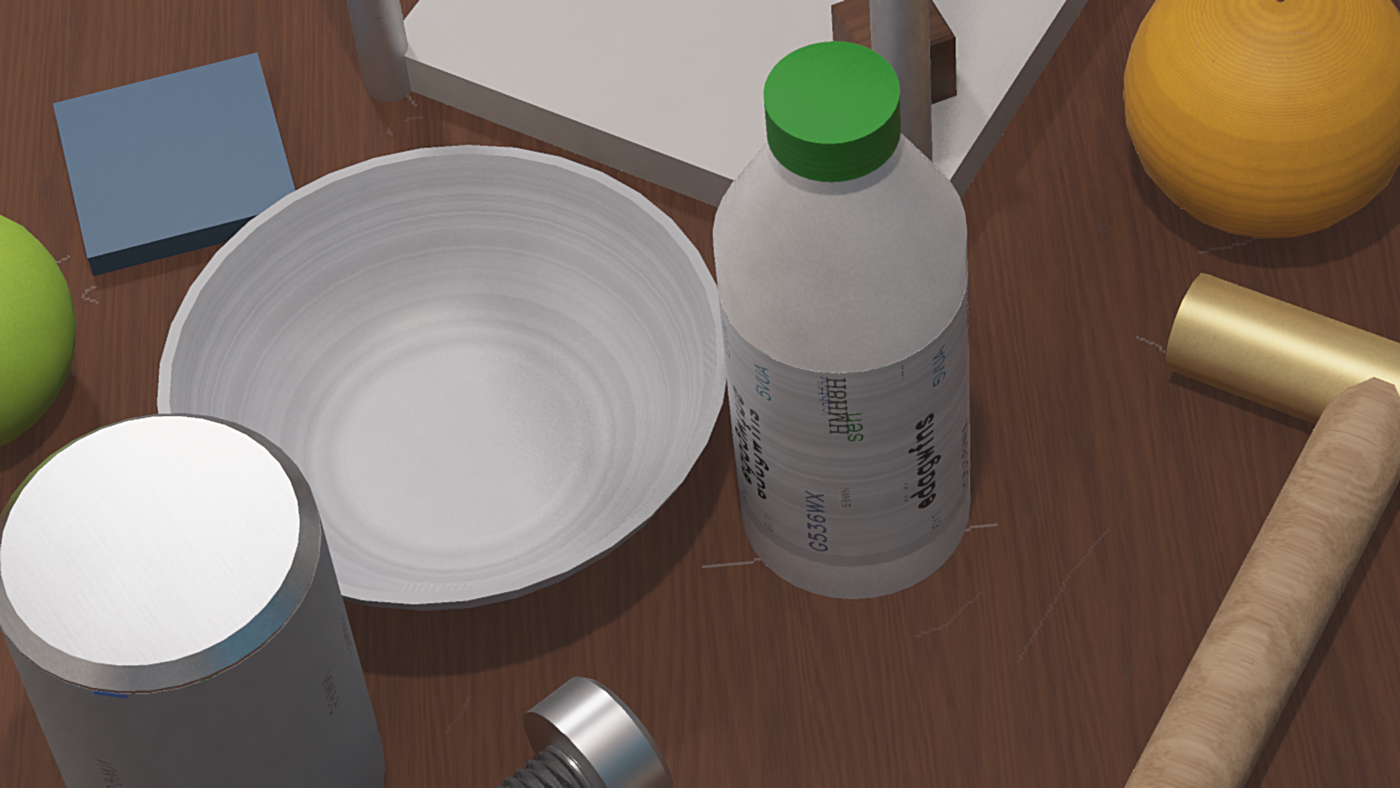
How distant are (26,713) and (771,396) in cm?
20.8

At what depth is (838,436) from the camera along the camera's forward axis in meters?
0.826

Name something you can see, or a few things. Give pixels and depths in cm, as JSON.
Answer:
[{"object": "bottle", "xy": [845, 334], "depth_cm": 79.4}]

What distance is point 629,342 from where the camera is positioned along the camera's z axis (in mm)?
918

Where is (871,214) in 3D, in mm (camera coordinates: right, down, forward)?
(38, -40, 782)

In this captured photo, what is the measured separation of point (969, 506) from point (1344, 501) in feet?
0.312

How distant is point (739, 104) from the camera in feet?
3.158

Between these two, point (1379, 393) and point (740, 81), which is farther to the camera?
point (740, 81)

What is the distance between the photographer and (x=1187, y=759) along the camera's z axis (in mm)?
818

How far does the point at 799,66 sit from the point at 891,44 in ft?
0.274

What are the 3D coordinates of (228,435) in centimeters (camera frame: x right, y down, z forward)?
(-10.5, 0.9, 78.7)

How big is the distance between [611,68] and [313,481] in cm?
15.0

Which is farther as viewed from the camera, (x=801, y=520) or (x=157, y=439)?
(x=801, y=520)

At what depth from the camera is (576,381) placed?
92.2 cm

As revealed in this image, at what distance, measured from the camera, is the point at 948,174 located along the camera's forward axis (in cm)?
94.2

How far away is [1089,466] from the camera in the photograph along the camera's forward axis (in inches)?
35.44

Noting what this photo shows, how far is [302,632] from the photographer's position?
771 millimetres

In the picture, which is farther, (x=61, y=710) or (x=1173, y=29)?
(x=1173, y=29)
